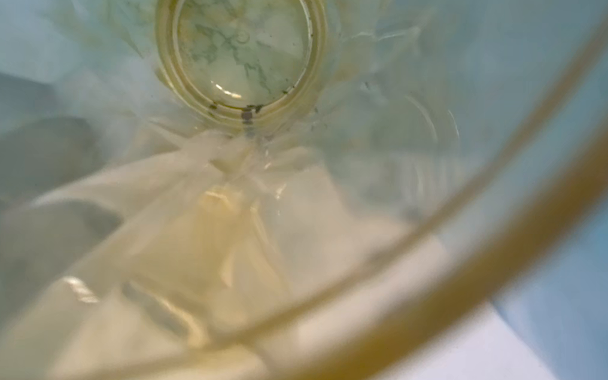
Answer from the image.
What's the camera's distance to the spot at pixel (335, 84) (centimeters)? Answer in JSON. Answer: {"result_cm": 15.2}
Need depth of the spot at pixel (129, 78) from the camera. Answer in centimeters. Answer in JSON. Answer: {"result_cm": 14.9}
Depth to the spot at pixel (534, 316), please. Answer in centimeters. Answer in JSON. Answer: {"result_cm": 16.9}
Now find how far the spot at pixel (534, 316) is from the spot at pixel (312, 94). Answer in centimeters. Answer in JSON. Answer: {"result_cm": 12.5}
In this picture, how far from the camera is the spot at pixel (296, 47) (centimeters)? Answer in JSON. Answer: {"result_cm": 14.9}
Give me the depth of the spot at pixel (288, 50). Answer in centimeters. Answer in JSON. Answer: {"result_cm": 14.9}
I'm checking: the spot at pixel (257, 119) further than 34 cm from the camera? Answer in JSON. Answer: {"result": false}
